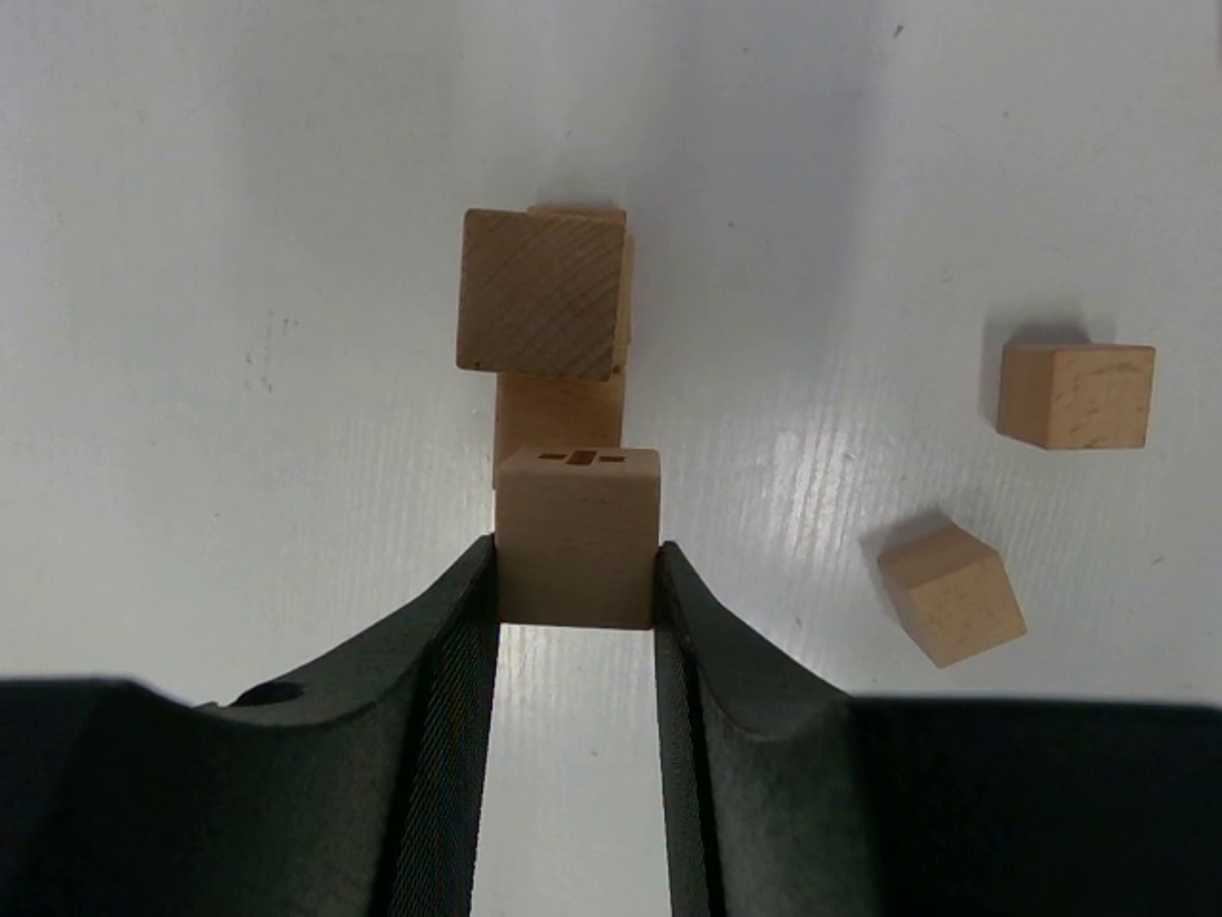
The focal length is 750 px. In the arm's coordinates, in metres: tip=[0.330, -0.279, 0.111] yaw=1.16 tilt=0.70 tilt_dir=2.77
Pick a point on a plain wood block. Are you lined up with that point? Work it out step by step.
Plain wood block: pixel (541, 411)
Where the gripper would land if it went straight down: (578, 552)
Offset right in the picture ≈ -0.011 m
Offset up in the picture ≈ 0.025 m
Picture right, in the arm's axes = (cos(yaw), sin(yaw)) = (cos(1.16), sin(1.16)) = (0.399, 0.917)
Picture up, in the arm's axes = (-sin(yaw), cos(yaw)) = (-0.917, 0.399)
Move = offset right × picture right + offset up × picture up = -0.011 × (0.399, 0.917) + 0.025 × (-0.917, 0.399) = (-0.027, 0.000) m
New position = tip + move = (0.330, -0.279) + (-0.027, 0.000) = (0.303, -0.279) m
Distance to move = √((-0.027)² + 0.000²) = 0.027 m
Lined up (within 0.02 m)? 0.027 ≥ 0.02, so no
